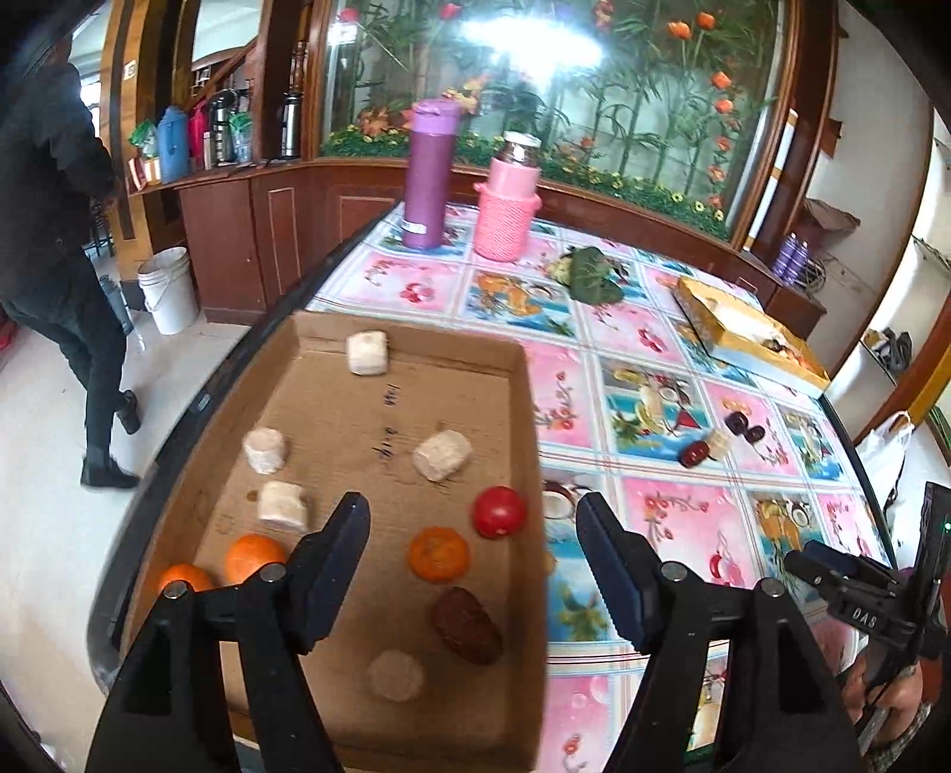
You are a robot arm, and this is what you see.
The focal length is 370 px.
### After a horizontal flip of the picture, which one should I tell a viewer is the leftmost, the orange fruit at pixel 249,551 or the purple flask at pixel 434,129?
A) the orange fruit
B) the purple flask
B) the purple flask

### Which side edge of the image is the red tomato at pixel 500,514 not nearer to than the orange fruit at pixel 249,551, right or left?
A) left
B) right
A) left

